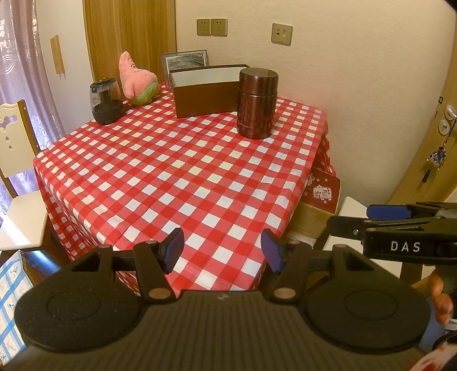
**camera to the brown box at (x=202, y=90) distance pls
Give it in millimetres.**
659 mm

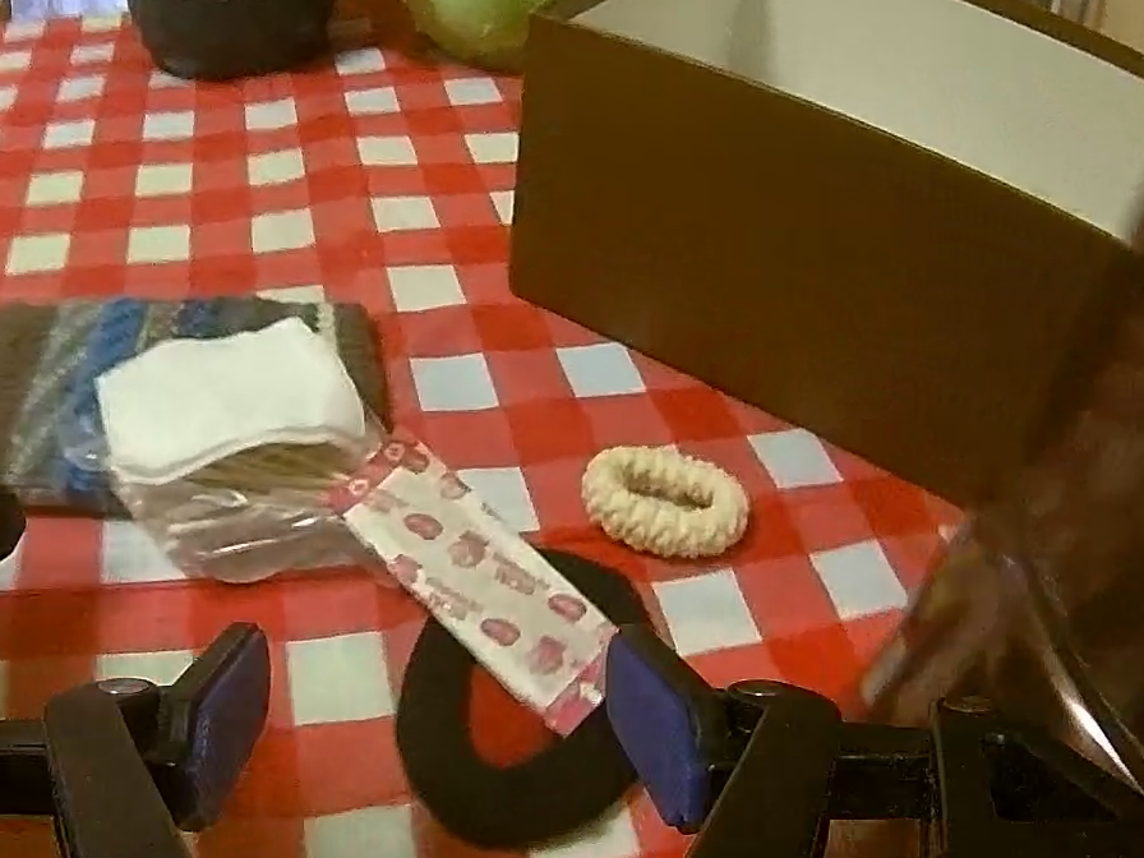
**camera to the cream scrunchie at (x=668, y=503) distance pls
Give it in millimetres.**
295 mm

